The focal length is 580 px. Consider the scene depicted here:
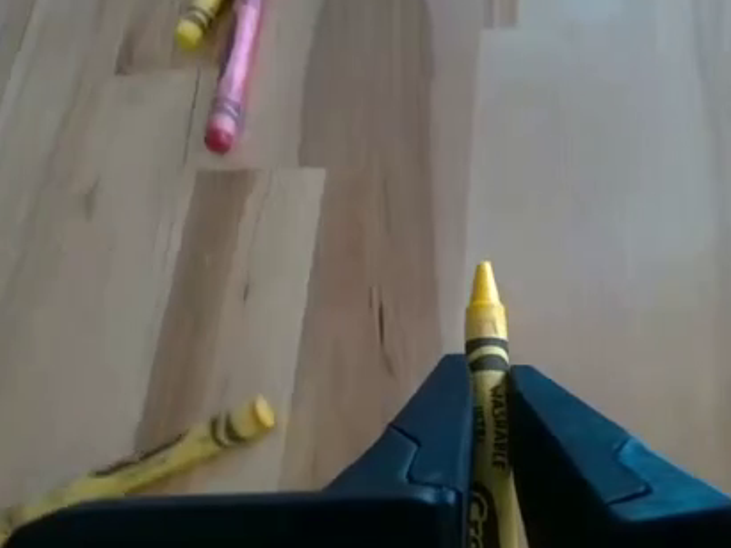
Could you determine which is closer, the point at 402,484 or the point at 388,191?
the point at 402,484

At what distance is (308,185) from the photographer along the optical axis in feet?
0.588

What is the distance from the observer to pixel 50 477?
6.81 inches

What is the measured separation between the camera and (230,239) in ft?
0.596

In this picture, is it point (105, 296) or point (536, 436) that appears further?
point (105, 296)

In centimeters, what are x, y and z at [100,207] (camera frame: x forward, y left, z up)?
(20.1, 8.5, 2.1)

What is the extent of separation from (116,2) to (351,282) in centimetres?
15.3

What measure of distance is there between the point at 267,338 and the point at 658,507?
0.412 ft

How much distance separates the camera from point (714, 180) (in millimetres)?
141

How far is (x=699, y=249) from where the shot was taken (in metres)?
0.137

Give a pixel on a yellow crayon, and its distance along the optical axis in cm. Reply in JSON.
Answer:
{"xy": [482, 314], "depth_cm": 10.8}

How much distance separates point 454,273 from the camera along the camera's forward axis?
156 millimetres

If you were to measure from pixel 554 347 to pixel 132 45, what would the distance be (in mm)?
184

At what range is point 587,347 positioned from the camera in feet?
0.453

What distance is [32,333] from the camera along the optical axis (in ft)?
0.630

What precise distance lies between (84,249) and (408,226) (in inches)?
4.16

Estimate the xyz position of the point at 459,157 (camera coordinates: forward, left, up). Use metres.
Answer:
(0.167, -0.028, 0.034)

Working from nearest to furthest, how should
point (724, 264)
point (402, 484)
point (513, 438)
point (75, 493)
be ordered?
point (402, 484)
point (513, 438)
point (724, 264)
point (75, 493)
